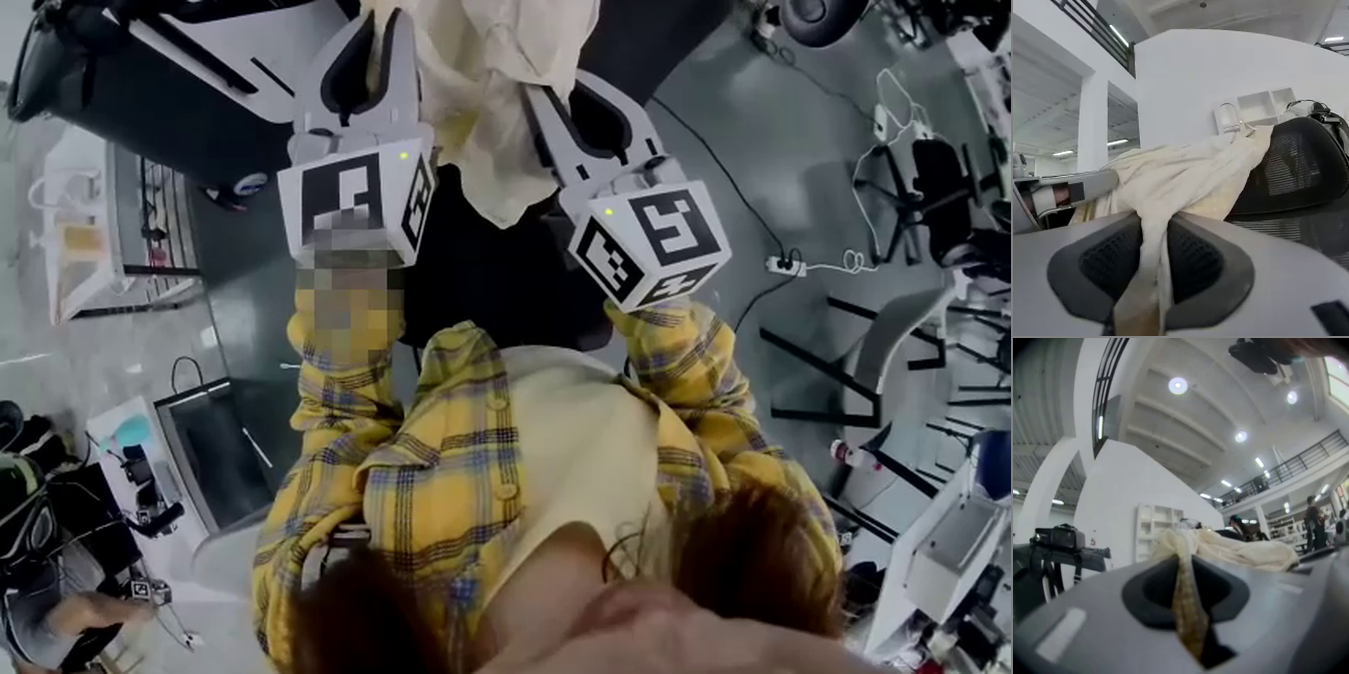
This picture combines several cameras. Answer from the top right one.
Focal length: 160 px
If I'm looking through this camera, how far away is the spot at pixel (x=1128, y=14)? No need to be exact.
Depth: 248 centimeters.
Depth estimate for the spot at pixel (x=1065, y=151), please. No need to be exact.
It's about 436 centimeters away.
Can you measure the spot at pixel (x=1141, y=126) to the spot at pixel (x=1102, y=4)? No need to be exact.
405 centimeters or so.
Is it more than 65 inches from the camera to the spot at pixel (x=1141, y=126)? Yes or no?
Yes.
